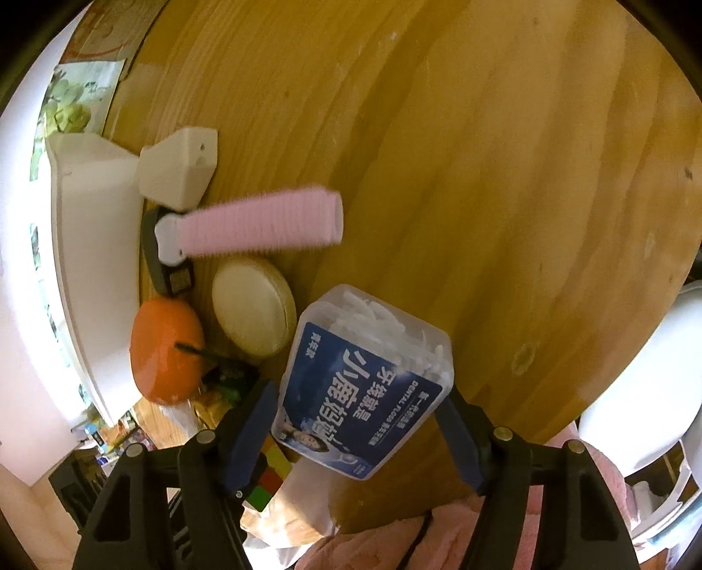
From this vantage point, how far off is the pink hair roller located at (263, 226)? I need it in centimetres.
10
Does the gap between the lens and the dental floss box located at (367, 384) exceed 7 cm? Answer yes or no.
yes
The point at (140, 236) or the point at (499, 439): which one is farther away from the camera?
point at (140, 236)
